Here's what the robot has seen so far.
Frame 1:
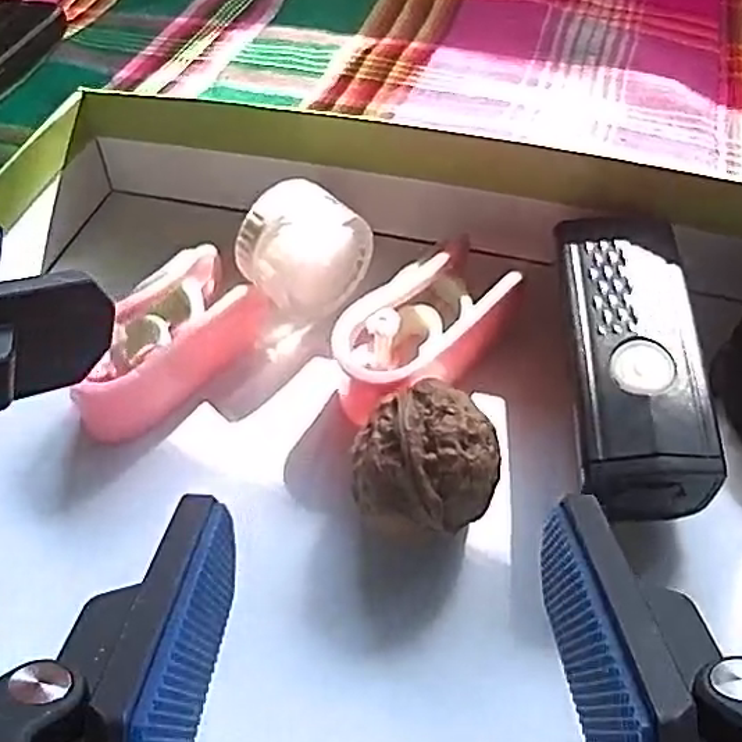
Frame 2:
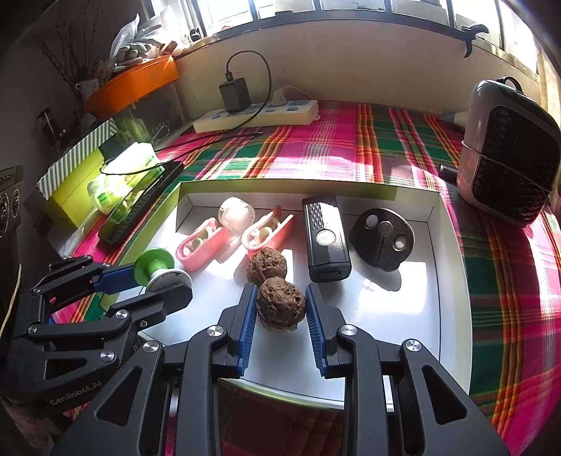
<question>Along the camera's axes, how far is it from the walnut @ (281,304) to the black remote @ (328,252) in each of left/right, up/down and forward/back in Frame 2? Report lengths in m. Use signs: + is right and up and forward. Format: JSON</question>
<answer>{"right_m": 0.030, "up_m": 0.023, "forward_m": 0.030}</answer>
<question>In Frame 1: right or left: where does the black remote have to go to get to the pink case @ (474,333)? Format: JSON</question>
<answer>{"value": "left"}</answer>
